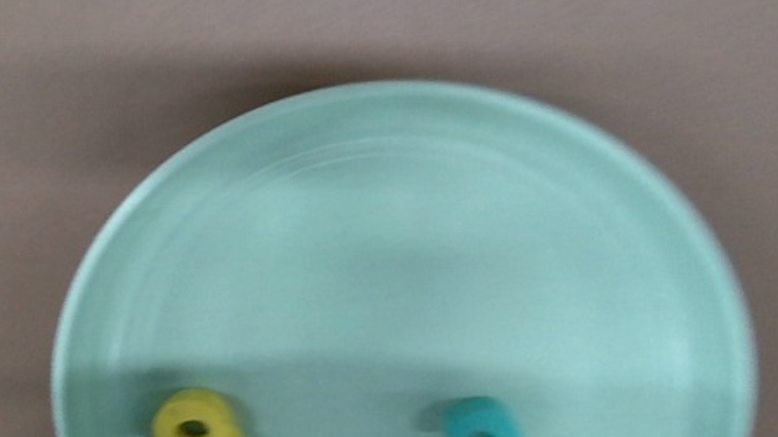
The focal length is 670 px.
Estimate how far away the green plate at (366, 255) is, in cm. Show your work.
True size ≈ 19.4 cm
Edge pixels: (54, 376), (752, 376)
Size in the image = 752 - 54 = 698 px
Depth = focal length * true size / size in the image = 670 * 19.4 / 698 = 18.6 cm
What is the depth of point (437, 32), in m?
0.18
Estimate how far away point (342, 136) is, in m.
0.18
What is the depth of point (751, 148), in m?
0.19
